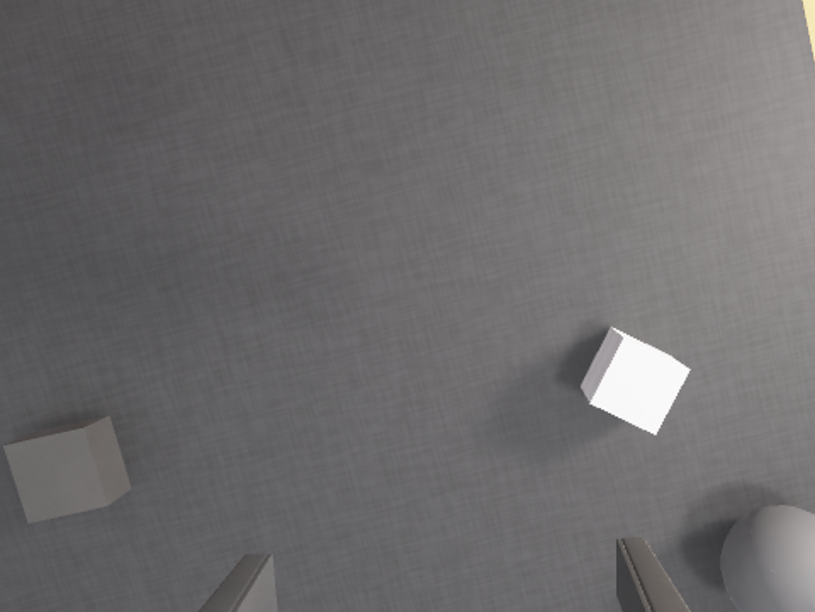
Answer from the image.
<question>Give the distance from the end effector fingertips to the block at pixel (x=68, y=470). I need it in inches. Leave out the unit.</question>
<answer>12.5</answer>
<question>in my own camera frame should I move up or down so I'm pointing straight at the point at (x=230, y=79)</question>
<answer>up</answer>
<question>I want to know how far the cube at pixel (x=634, y=381) is from the camera. I need it in inches. Leave out the unit.</question>
<answer>13.5</answer>
<question>how far sideways is the cube at pixel (x=634, y=381) from the tool tip
I need it in inches. Leave out the unit. Positive means right.</question>
<answer>3.3</answer>
<question>Compute the distance from the fingertips to the ball. I need it in inches. Leave out the unit.</question>
<answer>10.3</answer>
<question>Depth reading at the point at (x=230, y=79) in inches? Leave out the unit.</question>
<answer>14.1</answer>
